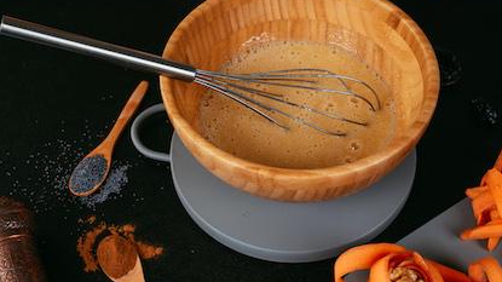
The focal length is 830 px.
Question: I'm wondering how far the copper pepper grinder located at (12, 268) is from the wooden bowl located at (319, 26). In metres, please.
Answer: About 0.33m.

